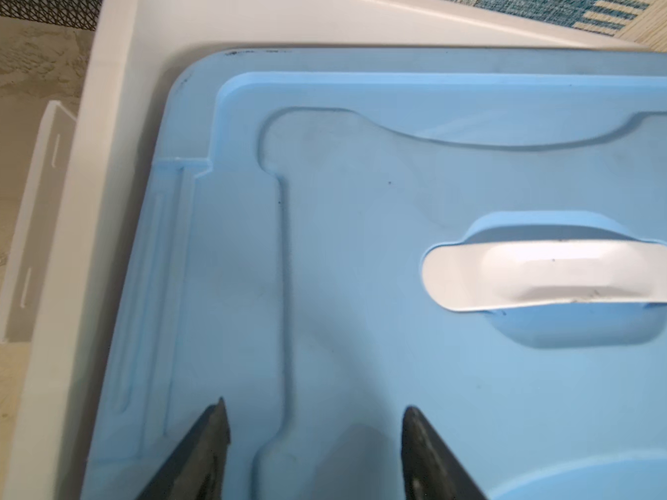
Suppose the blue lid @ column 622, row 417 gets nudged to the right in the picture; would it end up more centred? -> no
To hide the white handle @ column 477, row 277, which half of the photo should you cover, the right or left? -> right
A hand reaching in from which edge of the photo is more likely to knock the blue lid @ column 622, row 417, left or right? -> right
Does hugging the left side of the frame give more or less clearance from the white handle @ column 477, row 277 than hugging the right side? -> more
